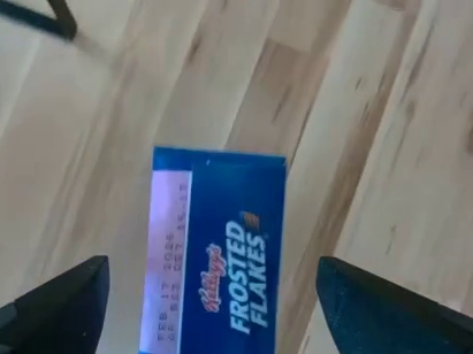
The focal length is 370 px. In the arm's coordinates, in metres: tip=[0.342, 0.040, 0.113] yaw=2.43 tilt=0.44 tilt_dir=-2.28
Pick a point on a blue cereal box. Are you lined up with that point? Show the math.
Blue cereal box: pixel (214, 267)
Going straight down, the gripper lands at: (218, 275)
Gap right in the picture ≈ -0.001 m
Gap up in the picture ≈ 0.003 m
Picture right, in the arm's axes = (cos(yaw), sin(yaw)) = (cos(2.43), sin(2.43)) = (-0.757, 0.653)
Picture up, in the arm's axes = (-sin(yaw), cos(yaw)) = (-0.653, -0.757)
Move = gap right × picture right + gap up × picture up = -0.001 × (-0.757, 0.653) + 0.003 × (-0.653, -0.757) = (-0.001, -0.003) m
Target = tip + move = (0.342, 0.040) + (-0.001, -0.003) = (0.341, 0.037) m
Length of the move = √((-0.001)² + (-0.003)²) = 0.003 m
Lined up (within 0.02 m)? 0.003 < 0.02, so yes
